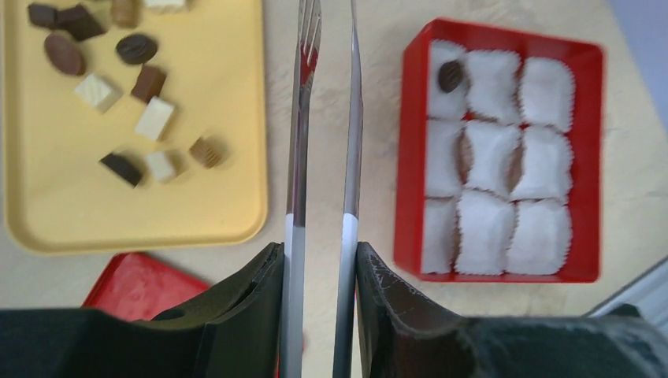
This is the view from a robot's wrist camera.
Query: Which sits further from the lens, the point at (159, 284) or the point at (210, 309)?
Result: point at (159, 284)
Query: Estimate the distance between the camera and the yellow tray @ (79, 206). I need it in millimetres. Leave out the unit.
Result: 308
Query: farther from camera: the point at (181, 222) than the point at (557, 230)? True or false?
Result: false
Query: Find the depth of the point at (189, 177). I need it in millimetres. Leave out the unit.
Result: 326
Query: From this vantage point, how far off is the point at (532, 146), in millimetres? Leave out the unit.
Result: 374
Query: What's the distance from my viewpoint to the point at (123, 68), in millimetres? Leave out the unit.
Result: 317
